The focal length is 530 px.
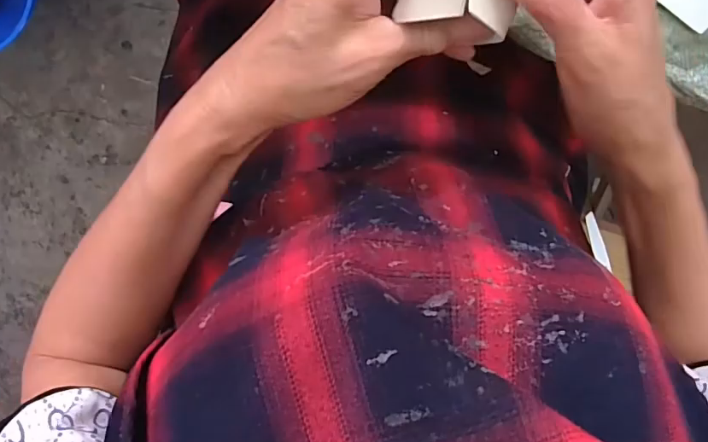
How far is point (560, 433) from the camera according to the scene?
0.137 metres

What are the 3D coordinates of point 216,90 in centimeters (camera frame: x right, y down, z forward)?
(-5.8, -5.5, 21.3)

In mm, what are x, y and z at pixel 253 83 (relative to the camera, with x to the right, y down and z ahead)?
(-41, -56, 208)

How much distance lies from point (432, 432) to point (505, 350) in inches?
1.75

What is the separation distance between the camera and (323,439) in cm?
16.1

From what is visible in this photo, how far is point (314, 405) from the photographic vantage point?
0.165 meters

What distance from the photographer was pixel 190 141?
0.222 m

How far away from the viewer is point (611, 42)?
0.612 ft

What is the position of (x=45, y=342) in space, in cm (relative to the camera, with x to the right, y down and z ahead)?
(-18.1, 7.3, 26.5)

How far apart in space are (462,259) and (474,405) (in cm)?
6.7

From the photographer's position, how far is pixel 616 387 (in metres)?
0.172

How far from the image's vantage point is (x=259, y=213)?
0.290m

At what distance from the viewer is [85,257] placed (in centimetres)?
25.3

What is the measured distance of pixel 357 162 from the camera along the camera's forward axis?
11.77 inches
